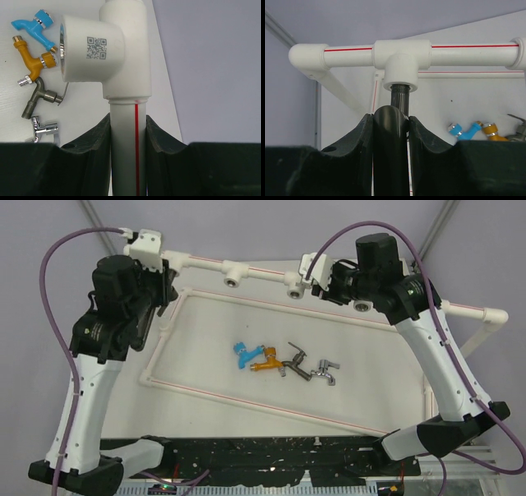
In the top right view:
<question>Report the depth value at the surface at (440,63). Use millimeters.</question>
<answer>174mm.</answer>
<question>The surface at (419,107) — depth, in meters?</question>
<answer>0.554m.</answer>
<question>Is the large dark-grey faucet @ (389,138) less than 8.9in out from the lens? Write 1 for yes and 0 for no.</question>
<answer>1</answer>
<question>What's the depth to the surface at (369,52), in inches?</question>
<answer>7.1in.</answer>
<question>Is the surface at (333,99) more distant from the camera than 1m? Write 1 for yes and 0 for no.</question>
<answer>0</answer>
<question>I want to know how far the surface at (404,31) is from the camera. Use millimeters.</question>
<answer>648mm.</answer>
